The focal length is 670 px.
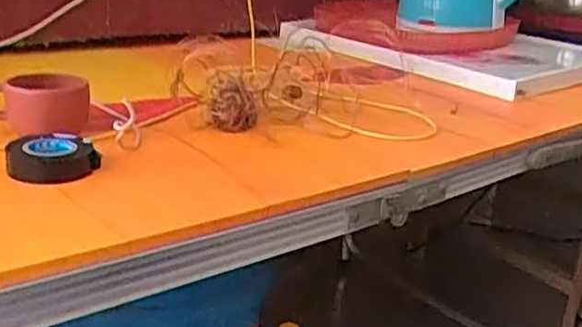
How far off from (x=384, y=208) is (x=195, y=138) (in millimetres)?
172

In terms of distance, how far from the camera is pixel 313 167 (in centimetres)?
53.7

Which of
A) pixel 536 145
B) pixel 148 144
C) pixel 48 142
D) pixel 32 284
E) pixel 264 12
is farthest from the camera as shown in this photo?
pixel 264 12

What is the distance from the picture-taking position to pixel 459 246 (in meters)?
1.356

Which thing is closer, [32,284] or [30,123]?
[32,284]

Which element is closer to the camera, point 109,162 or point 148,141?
point 109,162

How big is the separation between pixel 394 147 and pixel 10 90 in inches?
12.77

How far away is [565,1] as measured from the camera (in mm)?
988

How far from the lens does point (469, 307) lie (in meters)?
1.532

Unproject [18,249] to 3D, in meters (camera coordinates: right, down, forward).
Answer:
(-0.159, 0.050, 0.385)

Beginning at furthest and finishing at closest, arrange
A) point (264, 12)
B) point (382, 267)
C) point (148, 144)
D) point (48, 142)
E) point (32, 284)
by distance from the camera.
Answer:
point (382, 267)
point (264, 12)
point (148, 144)
point (48, 142)
point (32, 284)

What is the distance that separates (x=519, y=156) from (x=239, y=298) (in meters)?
0.325

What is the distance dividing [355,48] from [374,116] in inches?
7.71

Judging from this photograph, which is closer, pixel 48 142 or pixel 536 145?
pixel 48 142

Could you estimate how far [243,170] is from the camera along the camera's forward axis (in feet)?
1.707

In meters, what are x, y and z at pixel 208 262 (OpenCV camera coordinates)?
(-0.053, 0.063, 0.427)

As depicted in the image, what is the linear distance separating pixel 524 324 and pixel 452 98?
1004 mm

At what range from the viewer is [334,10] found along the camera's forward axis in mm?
928

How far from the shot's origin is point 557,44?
927 mm

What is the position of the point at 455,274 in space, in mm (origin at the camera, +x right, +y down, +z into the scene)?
(351, 237, 1429)

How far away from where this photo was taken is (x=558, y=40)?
0.925 m

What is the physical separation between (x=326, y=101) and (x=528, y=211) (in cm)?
89.4

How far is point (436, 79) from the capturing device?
2.705 ft
